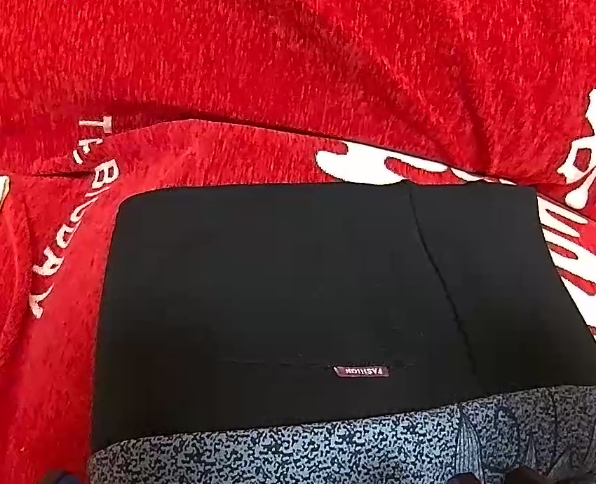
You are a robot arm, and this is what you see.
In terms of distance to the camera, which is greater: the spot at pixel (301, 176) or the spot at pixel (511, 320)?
The spot at pixel (301, 176).
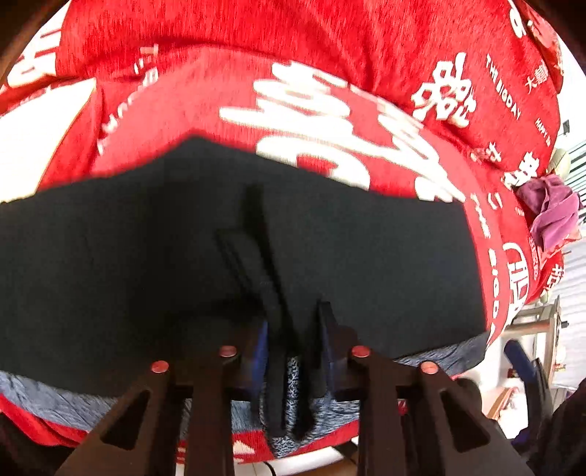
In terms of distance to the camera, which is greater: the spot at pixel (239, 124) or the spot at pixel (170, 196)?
The spot at pixel (239, 124).
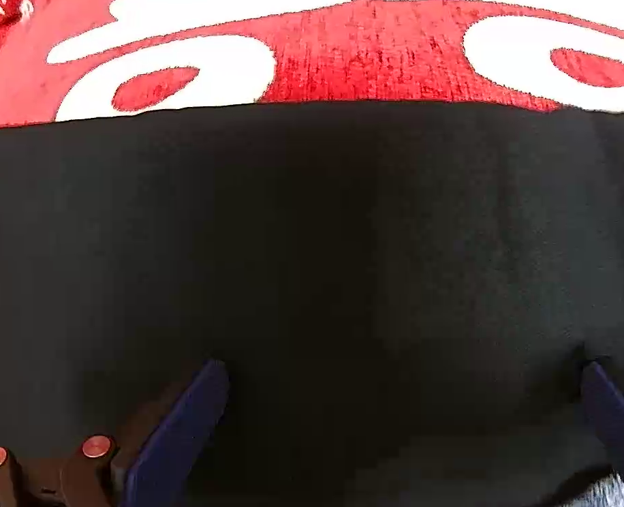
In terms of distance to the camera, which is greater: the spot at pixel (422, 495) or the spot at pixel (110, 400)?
The spot at pixel (110, 400).
